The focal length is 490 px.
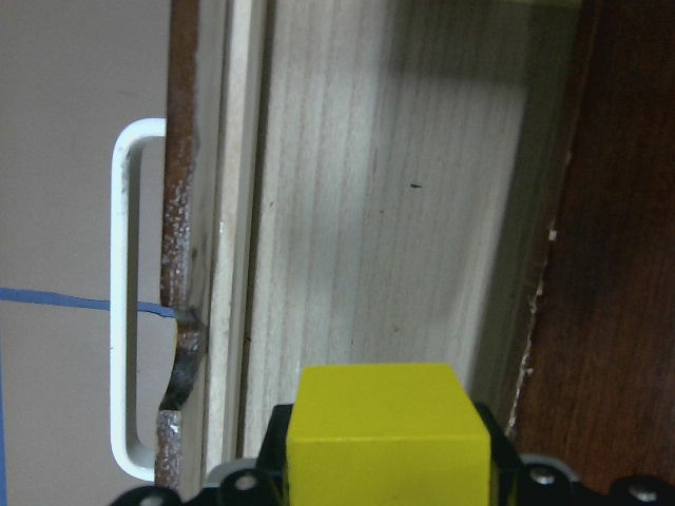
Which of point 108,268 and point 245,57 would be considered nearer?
point 245,57

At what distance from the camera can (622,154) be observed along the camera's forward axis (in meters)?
0.15

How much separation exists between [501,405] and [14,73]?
0.36 metres

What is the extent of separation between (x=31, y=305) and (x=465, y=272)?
1.053 ft

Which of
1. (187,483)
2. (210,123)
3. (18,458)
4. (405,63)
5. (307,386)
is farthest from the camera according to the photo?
(18,458)

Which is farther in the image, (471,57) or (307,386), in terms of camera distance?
(471,57)

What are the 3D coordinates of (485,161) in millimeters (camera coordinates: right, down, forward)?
(69, -44, 233)

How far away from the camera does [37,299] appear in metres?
0.37

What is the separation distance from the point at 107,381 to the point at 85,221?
0.13m

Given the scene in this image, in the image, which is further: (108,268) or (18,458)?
(18,458)

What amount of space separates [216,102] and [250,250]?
0.08 metres

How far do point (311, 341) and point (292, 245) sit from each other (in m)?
0.05

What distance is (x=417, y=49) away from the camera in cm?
22.1

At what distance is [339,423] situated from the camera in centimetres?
12.6

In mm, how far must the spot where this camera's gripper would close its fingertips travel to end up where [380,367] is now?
20

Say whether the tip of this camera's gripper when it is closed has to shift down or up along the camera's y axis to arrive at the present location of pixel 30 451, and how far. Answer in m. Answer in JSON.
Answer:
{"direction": "down", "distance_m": 0.102}

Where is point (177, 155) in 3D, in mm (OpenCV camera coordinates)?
(-53, -33, 160)

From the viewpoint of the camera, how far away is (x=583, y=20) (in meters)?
0.14

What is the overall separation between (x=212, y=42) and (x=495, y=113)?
0.13 meters

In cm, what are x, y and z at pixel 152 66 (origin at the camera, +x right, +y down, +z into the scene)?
(-12.8, -12.8, 33.3)

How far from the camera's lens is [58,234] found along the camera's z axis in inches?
14.02

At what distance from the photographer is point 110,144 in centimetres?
34.3

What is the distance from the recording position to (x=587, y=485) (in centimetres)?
10.4

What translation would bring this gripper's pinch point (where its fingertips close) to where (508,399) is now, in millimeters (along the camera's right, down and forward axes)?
(46, -8, 8)

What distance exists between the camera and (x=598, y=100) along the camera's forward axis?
0.473ft

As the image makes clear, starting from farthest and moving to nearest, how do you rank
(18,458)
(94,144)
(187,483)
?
(18,458)
(94,144)
(187,483)

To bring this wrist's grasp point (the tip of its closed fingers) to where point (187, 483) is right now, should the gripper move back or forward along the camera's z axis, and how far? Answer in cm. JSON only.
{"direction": "forward", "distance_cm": 3.9}
